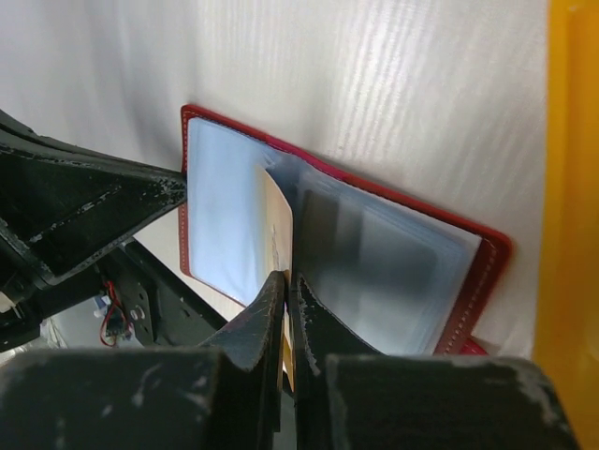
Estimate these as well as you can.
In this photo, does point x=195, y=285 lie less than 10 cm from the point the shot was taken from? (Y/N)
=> N
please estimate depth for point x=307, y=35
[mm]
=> about 126 mm
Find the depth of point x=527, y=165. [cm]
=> about 9.6 cm
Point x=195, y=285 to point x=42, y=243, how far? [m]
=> about 0.101 m
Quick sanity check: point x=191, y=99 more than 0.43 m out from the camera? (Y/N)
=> N
